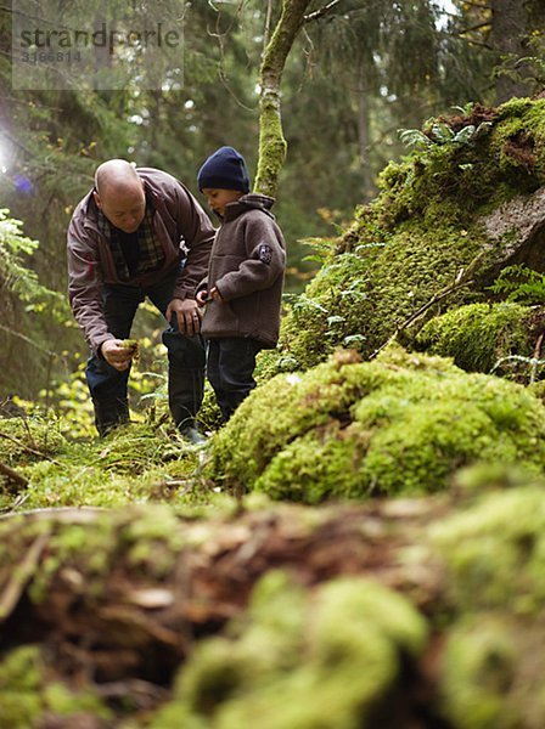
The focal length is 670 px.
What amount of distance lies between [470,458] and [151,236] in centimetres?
376

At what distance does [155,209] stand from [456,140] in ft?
8.88

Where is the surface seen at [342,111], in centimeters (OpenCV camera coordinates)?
(197, -715, 1897)

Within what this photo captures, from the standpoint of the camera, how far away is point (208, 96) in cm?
1748

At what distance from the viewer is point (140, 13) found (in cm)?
1090

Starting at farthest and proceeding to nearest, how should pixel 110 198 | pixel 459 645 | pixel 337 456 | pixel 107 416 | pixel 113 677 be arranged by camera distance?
pixel 107 416 → pixel 110 198 → pixel 337 456 → pixel 113 677 → pixel 459 645

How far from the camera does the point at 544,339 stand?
14.5ft

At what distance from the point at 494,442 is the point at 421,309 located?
285 centimetres

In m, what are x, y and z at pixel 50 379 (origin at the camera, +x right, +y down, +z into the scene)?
(-3.83, 0.26, 11.59)

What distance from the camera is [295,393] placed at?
3.25 metres

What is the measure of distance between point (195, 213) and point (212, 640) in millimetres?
5071

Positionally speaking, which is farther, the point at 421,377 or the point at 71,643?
the point at 421,377

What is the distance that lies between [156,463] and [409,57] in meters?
9.40

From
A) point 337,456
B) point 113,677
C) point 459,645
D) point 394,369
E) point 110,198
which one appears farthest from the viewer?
point 110,198

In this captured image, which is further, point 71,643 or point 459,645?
point 71,643

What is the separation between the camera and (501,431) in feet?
8.74

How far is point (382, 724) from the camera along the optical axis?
2.93 feet

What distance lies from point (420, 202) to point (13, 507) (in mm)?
4547

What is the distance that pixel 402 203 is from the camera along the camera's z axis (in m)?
6.42

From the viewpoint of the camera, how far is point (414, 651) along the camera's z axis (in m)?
0.95

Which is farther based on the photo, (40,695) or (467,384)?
(467,384)

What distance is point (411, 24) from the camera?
11.1 m

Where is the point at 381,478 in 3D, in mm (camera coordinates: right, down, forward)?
(413, 431, 2549)
